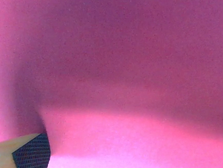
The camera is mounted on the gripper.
Query: Determine the axial distance between the fingertips and the red sheet located at x=140, y=46.
Result: 0.8 cm
Query: Which horizontal and vertical shift centers the end effector on the red sheet located at x=140, y=46?
Result: Left 0.2 cm, up 4.5 cm
